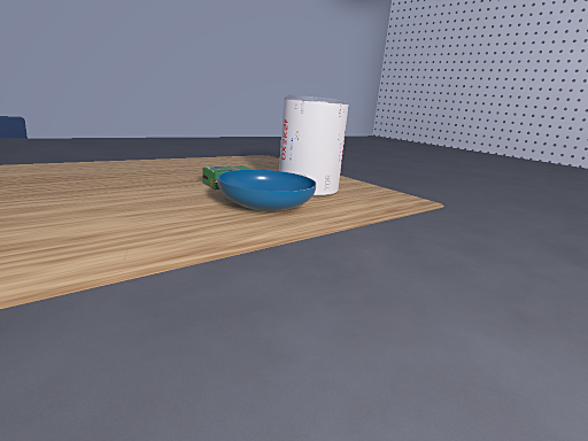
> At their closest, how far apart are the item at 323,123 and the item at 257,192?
About 0.7 cm
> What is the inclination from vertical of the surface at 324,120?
About 0 deg
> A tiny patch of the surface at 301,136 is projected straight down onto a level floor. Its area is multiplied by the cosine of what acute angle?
About 90 deg
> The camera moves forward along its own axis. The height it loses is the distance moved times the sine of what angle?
About 18 deg
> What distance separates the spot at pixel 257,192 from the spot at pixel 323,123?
About 12.4 cm
